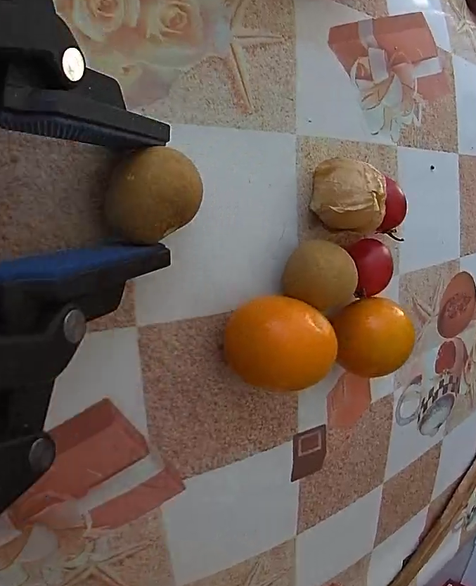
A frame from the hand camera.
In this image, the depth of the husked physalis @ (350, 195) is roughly 6 inches.
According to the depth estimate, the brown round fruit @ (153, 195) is 4 inches from the camera.
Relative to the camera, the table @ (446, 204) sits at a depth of 9 inches.
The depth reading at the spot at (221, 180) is 6 inches.
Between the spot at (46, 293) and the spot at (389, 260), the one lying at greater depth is the spot at (389, 260).
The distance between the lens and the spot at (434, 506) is 11 inches.
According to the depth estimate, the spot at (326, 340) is 5 inches from the camera.
